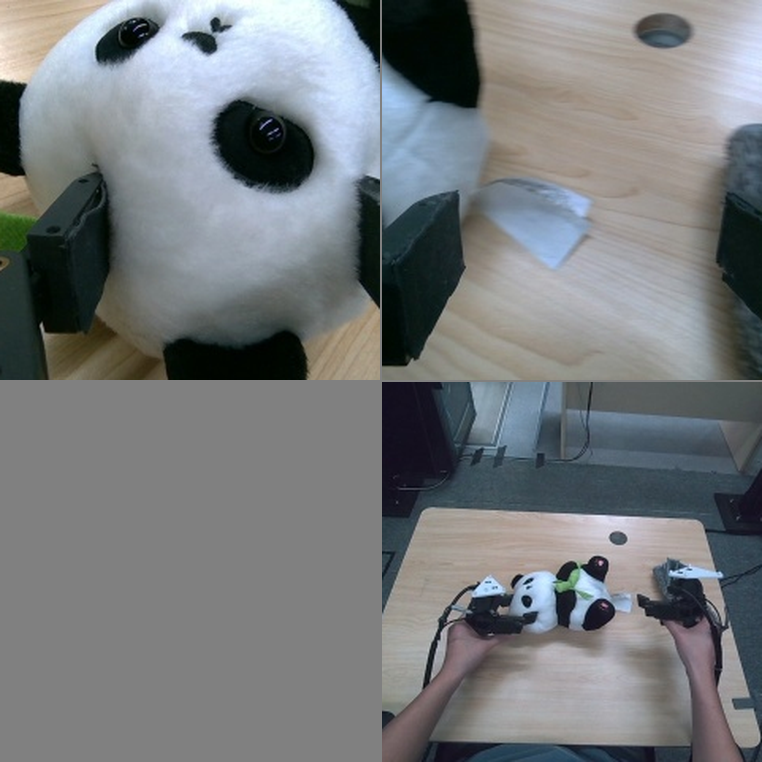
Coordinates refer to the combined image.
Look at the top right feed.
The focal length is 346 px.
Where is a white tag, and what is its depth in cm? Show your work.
Location: (539, 216)
Edges: (512, 237), (555, 184)
Size in the image = √((555 − 512)² + (237 − 184)²) = 68 px
Actual size ≈ 4.4 cm
Depth = focal length × actual size ÷ size in the image = 346 × 4.4 ÷ 68 = 22.4 cm
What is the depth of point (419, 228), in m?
0.074
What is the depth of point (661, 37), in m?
0.301
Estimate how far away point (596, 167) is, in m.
0.231
